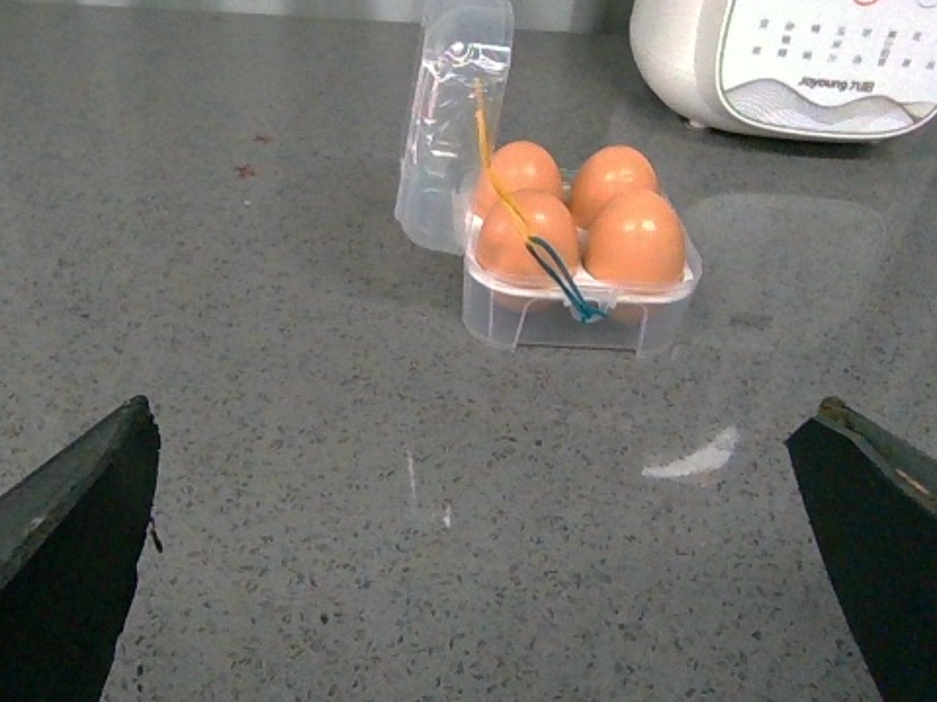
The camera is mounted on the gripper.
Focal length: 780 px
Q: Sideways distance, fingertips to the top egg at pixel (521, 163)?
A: right 1.7 inches
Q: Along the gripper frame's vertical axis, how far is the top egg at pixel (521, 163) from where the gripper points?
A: down 2.7 inches
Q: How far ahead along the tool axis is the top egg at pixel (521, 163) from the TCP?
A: about 9.8 inches
